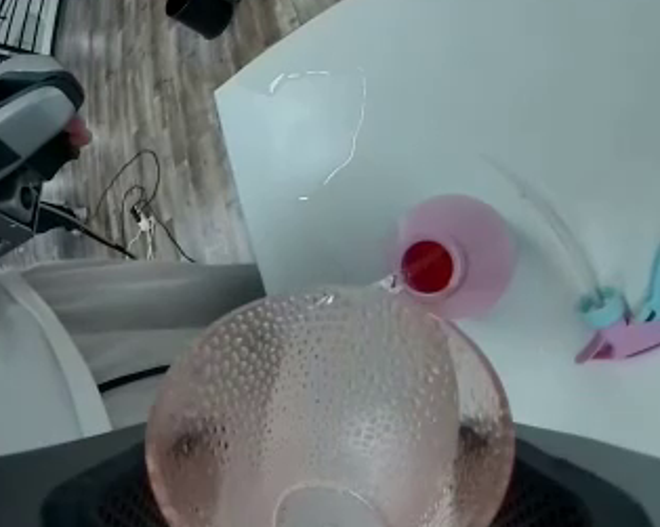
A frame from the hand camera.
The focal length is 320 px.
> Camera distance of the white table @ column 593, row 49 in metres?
About 0.184m.
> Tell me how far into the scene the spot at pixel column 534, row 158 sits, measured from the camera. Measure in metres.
About 0.217m.
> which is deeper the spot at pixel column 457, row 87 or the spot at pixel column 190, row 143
The spot at pixel column 190, row 143.
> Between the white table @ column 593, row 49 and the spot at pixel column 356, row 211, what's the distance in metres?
About 0.249m.
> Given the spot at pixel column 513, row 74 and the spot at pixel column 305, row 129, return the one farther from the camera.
The spot at pixel column 305, row 129.
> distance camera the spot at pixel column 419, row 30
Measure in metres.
About 0.249m.
